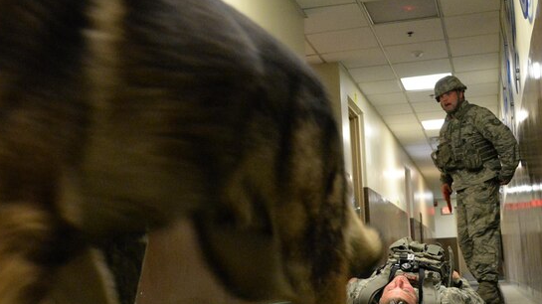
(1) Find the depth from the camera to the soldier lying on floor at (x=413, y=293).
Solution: 12.3 ft
